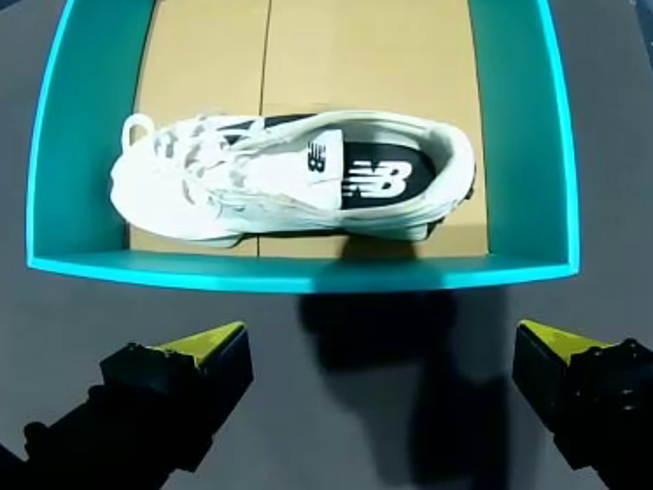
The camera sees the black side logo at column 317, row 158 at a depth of 22.7 cm.
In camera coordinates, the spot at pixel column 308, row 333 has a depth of 33.8 cm.
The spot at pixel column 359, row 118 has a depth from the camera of 23.2 cm.
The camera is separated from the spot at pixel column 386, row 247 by 32.7 cm.
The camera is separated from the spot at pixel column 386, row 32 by 31.7 cm.
